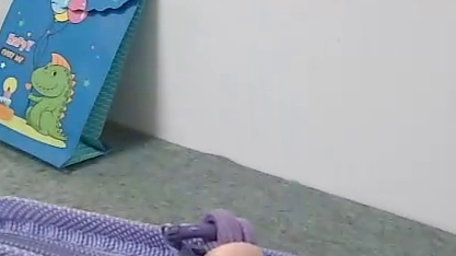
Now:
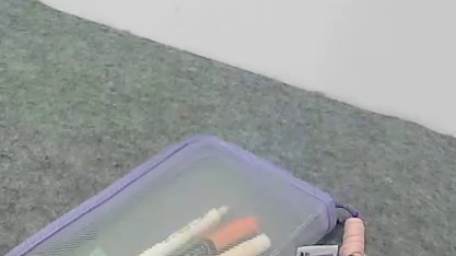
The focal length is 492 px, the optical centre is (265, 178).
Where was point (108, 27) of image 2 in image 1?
[281, 179]
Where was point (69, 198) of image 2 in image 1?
out of view
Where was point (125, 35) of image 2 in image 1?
[294, 185]
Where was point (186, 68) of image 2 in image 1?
[346, 214]
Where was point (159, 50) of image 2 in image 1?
[322, 198]
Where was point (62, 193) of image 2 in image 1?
out of view
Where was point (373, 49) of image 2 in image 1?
out of view
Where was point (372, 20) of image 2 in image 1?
out of view
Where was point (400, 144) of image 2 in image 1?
out of view
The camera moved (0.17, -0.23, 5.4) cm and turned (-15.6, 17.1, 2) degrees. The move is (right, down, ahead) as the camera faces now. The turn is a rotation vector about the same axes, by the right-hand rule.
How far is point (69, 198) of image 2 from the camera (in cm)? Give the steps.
In image 1: out of view, so can't triangulate
Depth ≈ 34.6 cm
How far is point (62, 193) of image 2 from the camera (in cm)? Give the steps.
In image 1: out of view, so can't triangulate
Depth ≈ 34.9 cm
